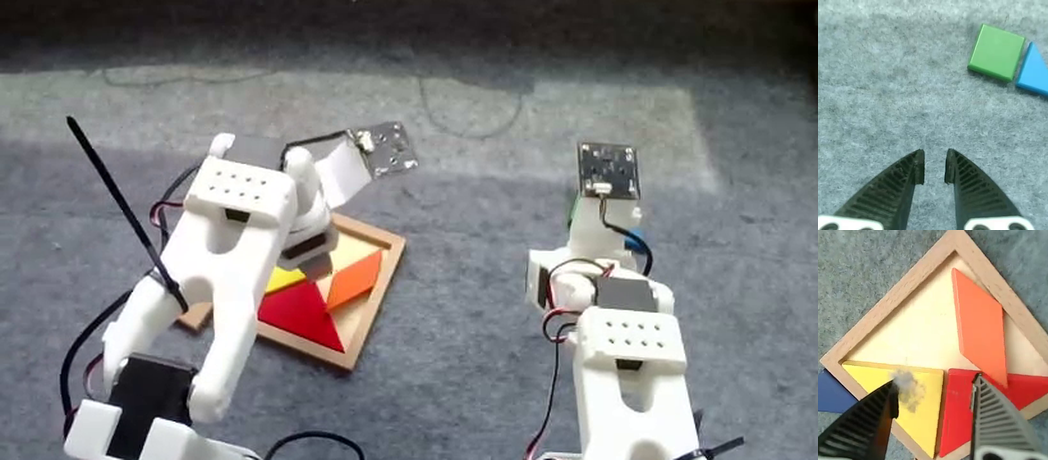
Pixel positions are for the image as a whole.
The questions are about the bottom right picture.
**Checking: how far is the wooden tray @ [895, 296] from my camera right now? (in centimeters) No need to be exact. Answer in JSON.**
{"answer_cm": 15}

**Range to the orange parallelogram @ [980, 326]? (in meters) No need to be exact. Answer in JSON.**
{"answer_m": 0.15}

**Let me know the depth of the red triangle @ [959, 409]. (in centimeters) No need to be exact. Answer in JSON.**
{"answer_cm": 16}

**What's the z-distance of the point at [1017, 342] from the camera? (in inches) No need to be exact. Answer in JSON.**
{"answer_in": 6}

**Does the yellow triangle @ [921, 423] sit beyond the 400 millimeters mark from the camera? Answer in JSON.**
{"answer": false}

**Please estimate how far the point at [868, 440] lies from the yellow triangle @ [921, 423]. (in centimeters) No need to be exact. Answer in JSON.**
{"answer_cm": 9}

